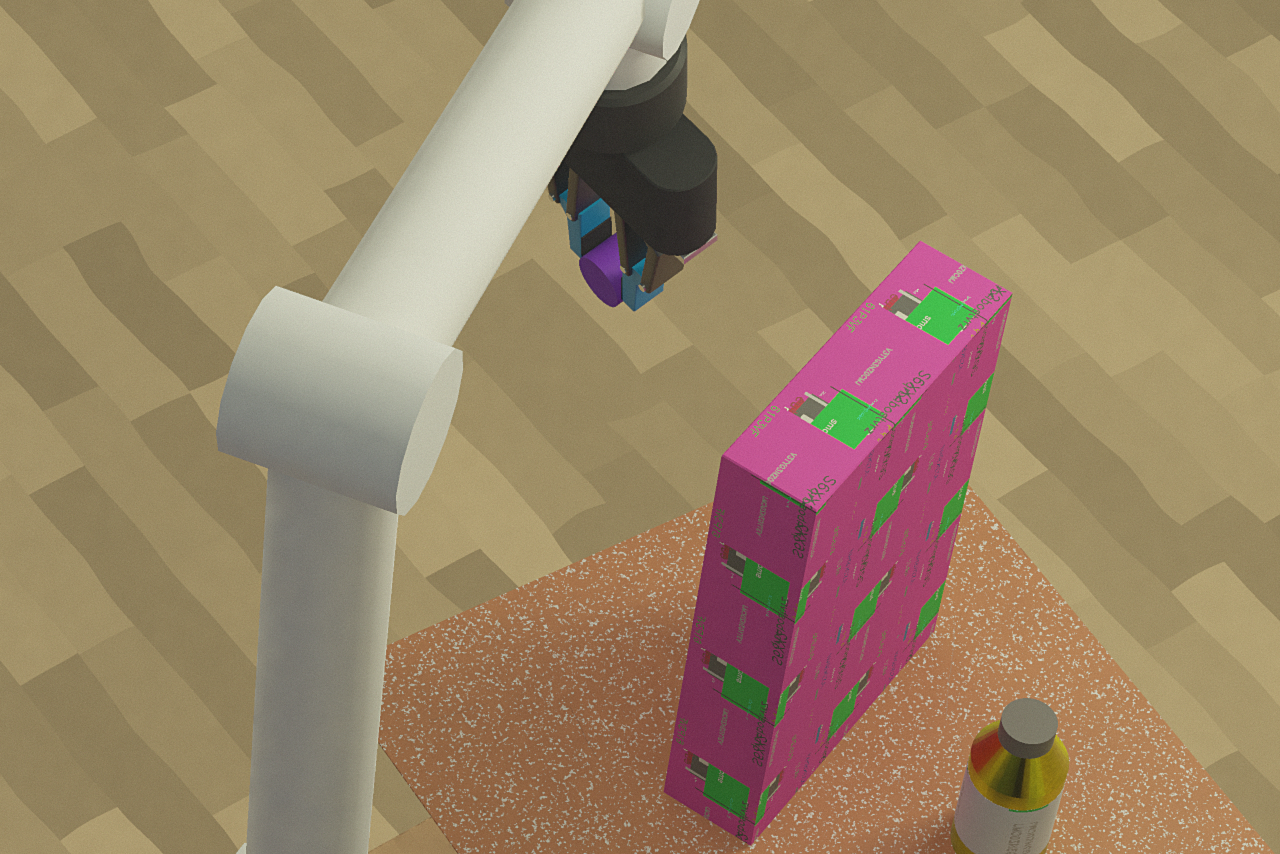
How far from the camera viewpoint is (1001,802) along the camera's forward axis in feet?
8.78

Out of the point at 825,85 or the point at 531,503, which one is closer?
the point at 531,503

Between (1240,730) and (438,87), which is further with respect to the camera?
(438,87)

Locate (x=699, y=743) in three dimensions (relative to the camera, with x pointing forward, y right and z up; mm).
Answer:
(2692, 32, -168)

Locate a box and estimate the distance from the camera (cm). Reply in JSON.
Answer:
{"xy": [833, 540], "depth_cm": 255.8}

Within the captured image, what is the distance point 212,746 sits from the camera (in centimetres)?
352.4

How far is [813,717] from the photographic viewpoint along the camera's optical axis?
2700 mm

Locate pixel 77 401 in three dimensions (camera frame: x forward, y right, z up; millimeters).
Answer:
(3710, -410, 19)

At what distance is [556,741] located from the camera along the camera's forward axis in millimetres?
2757

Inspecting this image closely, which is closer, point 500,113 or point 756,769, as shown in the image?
point 500,113

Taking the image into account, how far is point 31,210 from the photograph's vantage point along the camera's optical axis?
3.82 meters

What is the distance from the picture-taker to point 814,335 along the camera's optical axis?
382.0cm

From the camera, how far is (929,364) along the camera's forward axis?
2573mm

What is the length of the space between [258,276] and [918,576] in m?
1.17

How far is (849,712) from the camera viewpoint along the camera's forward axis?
276.0cm

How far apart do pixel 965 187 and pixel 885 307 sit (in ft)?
4.43

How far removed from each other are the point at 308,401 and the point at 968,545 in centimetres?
82.2

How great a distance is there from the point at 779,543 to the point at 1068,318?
1349 mm
